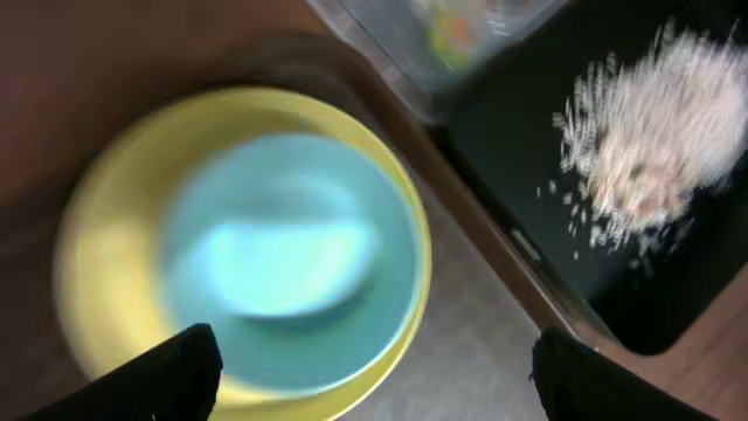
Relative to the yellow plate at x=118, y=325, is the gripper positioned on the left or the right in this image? Right.
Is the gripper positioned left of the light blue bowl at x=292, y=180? No.
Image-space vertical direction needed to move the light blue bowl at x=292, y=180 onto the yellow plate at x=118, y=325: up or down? Down.
